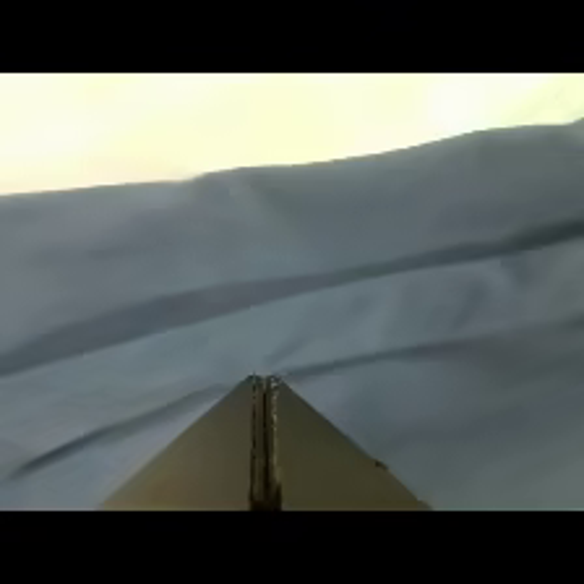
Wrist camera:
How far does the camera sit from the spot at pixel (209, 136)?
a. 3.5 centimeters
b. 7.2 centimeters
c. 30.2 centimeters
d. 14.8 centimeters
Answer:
c
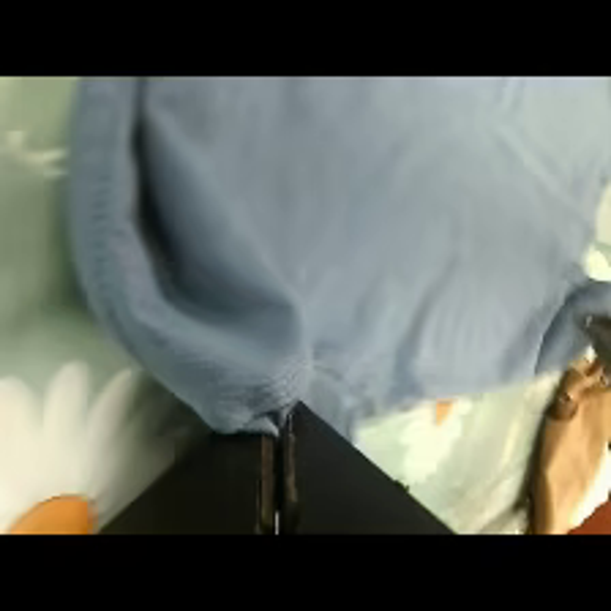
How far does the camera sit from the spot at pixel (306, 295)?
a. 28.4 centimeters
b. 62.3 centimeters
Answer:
a
